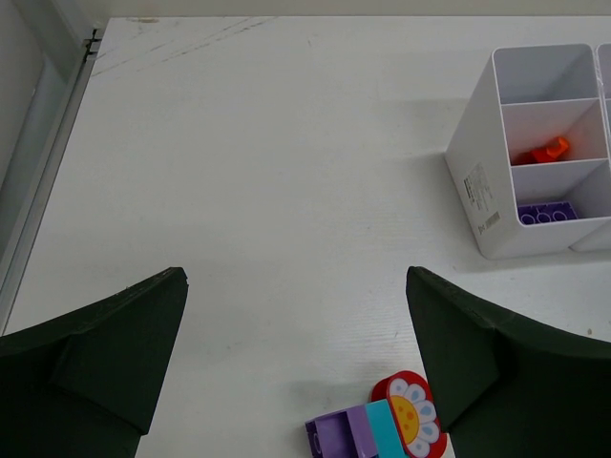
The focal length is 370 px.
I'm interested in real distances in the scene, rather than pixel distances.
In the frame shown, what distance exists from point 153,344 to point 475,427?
0.097m

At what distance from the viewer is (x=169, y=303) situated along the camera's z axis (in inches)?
5.32

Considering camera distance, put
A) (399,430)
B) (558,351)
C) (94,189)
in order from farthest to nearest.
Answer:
1. (94,189)
2. (399,430)
3. (558,351)

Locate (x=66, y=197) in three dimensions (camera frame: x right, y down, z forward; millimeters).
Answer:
(-259, -40, 397)

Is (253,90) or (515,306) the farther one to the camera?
(253,90)

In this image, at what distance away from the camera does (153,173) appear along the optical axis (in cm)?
41.5

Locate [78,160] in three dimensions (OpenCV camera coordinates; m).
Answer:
(-0.260, -0.084, 0.420)

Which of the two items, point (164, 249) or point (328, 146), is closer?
point (164, 249)

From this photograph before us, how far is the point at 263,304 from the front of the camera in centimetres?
34.7

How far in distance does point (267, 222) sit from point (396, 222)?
0.442ft

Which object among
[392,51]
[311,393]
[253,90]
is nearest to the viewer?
[311,393]

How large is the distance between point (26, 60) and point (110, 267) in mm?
402

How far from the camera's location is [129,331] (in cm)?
10.5

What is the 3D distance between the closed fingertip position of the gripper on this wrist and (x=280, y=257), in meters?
0.222

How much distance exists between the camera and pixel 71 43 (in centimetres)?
58.0

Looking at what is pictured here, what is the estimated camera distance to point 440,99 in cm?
48.1

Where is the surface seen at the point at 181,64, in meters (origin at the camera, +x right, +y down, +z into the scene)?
(-0.171, -0.229, 0.500)

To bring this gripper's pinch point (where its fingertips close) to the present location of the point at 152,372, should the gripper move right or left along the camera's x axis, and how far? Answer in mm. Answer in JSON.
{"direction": "left", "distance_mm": 45}

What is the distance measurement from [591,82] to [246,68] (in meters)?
0.386

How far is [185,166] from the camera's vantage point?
1.378ft

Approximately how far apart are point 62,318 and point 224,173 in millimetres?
336

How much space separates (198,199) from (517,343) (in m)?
0.369

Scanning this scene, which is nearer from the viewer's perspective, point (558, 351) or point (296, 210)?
point (558, 351)

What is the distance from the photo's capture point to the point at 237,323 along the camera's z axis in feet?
1.108

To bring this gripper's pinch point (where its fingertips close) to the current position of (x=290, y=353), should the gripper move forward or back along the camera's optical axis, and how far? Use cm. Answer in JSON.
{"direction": "forward", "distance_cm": 17.7}

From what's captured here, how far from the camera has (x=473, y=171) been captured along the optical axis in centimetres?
37.3

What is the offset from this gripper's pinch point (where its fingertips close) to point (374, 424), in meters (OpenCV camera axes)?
(0.053, 0.120, 0.116)
